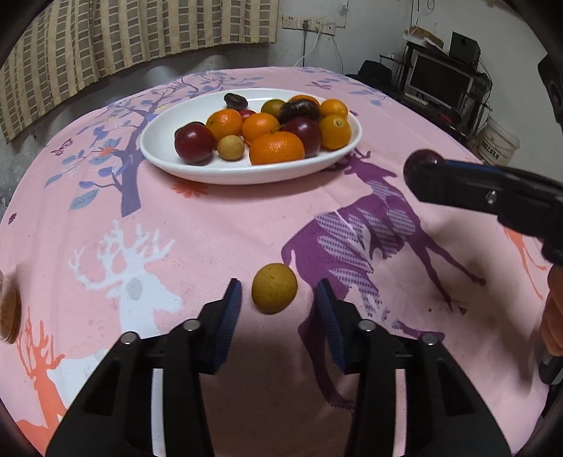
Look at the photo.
A gripper closing on the small yellow-brown fruit needs an opening of about three centimetres.
Measured from the camera, the closer of the small yellow-brown fruit and the dark cherry is the dark cherry.
